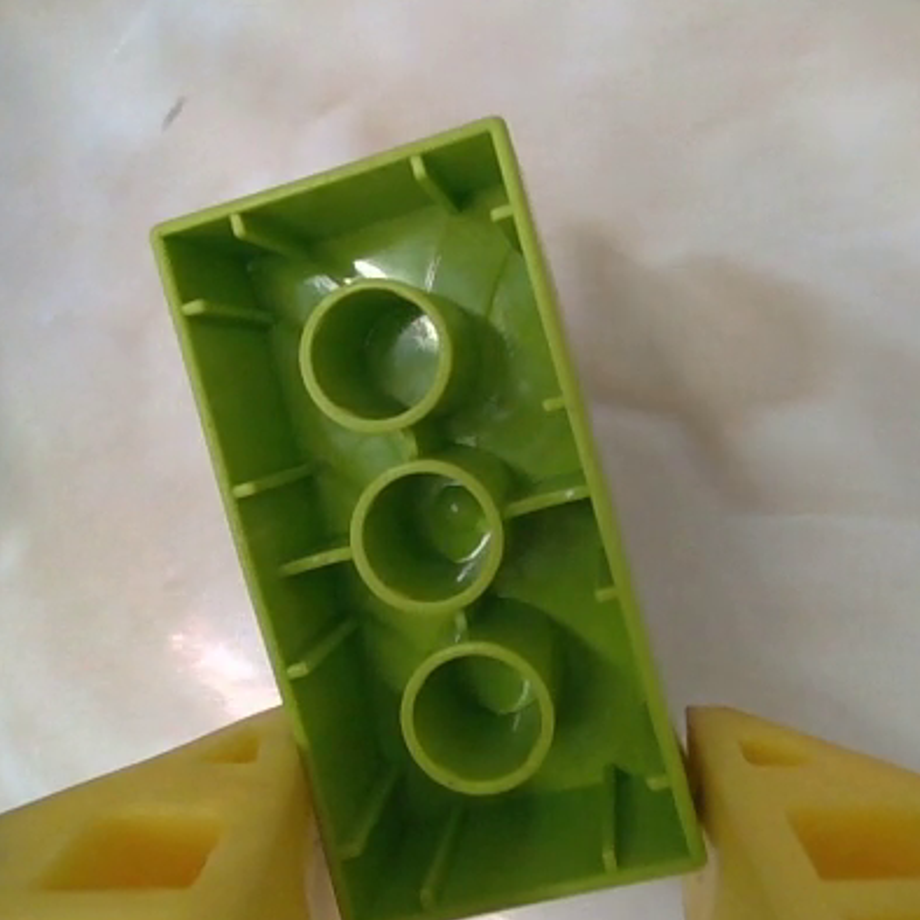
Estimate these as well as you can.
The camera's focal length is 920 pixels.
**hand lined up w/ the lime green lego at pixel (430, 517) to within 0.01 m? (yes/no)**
no

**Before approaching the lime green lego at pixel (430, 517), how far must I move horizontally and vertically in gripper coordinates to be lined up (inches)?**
left: 0.3 in; up: 0.9 in

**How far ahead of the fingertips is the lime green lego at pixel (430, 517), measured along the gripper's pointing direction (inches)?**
0.3 in

